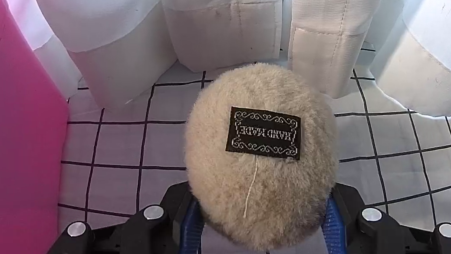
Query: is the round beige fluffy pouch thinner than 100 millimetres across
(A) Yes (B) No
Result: (A) Yes
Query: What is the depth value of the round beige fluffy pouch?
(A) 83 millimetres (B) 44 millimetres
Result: (A) 83 millimetres
